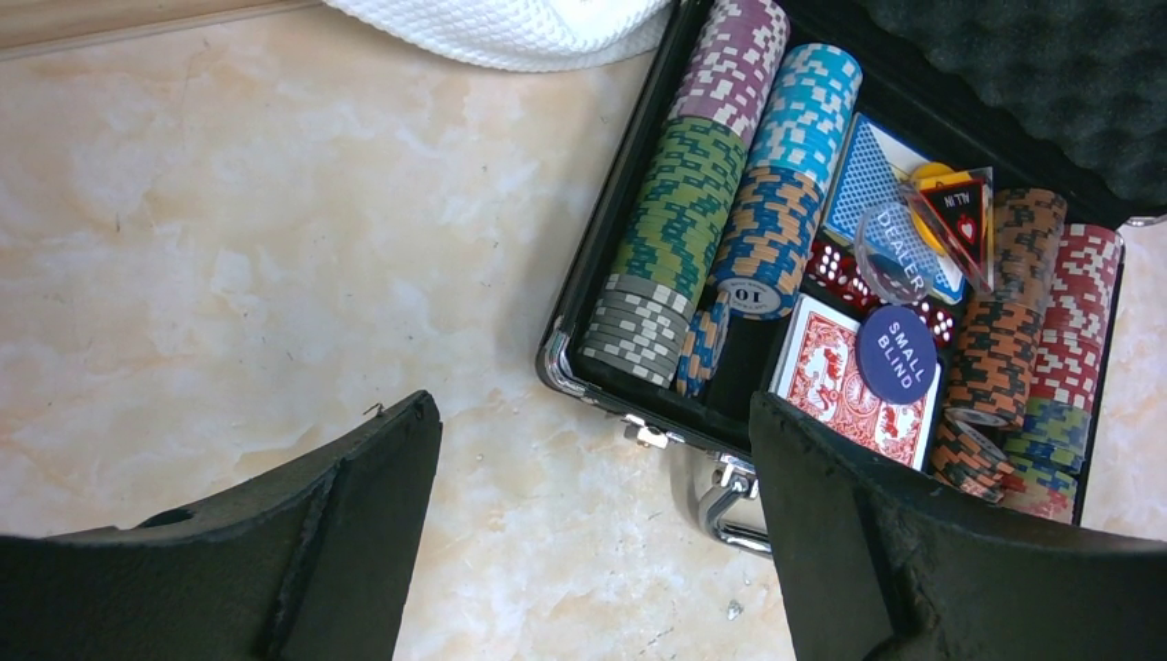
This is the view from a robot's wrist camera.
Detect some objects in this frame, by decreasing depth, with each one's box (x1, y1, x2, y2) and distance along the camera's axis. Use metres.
1. red poker chip: [1051, 273, 1104, 293]; 0.315 m
2. purple poker chip: [856, 306, 937, 405]; 0.281 m
3. red playing card deck: [769, 295, 940, 470]; 0.269 m
4. blue poker chip: [709, 291, 731, 366]; 0.251 m
5. gray poker chip: [604, 274, 695, 318]; 0.229 m
6. gray poker chip: [593, 307, 684, 343]; 0.227 m
7. gray poker chip: [596, 292, 691, 328]; 0.227 m
8. gray poker chip: [582, 333, 677, 380]; 0.225 m

